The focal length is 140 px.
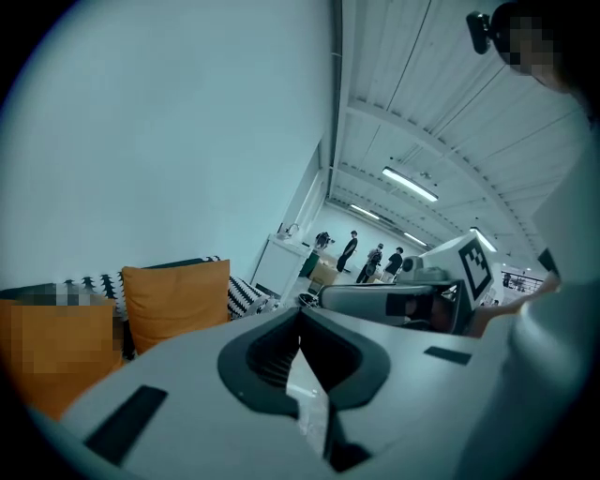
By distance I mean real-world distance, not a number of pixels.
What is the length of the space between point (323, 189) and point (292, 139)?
3.608 m

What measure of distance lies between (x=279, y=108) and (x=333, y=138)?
1999mm

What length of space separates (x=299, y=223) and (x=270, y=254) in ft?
6.845

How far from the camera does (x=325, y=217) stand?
5326 mm

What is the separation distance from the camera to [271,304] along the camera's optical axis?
0.767 m

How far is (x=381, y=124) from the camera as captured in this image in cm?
135.5

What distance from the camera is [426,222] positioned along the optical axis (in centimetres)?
353.5

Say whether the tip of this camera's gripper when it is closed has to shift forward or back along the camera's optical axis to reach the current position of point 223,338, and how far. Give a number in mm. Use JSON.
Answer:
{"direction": "back", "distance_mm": 52}

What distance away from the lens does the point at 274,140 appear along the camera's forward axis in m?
0.863

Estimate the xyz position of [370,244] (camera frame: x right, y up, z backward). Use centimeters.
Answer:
(278.9, -21.9, -500.3)

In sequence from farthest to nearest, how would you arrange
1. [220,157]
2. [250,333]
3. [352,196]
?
[352,196] → [220,157] → [250,333]

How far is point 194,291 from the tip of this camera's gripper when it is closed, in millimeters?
586

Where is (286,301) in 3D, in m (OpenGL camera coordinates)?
(-0.155, -0.890, -1.887)

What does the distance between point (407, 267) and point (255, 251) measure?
4.581 ft

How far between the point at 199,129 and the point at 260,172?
53.2cm

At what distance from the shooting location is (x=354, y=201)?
4756mm

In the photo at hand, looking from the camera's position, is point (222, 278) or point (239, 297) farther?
point (239, 297)

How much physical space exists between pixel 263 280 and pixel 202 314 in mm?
1135

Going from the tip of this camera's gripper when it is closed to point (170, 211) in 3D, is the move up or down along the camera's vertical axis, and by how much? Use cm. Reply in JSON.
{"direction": "up", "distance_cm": 16.1}

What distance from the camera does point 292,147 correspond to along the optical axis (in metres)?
1.154

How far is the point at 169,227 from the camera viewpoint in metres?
0.463

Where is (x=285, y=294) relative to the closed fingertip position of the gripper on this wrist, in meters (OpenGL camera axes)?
(-0.150, -0.621, -1.503)

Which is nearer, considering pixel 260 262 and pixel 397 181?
pixel 260 262

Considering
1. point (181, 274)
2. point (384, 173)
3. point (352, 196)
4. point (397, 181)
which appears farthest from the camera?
point (352, 196)

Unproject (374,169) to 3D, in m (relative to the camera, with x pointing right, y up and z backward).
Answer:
(1.723, 1.551, -2.738)

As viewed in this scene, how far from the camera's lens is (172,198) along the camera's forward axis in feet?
1.409

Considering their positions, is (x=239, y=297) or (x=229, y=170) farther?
(x=239, y=297)
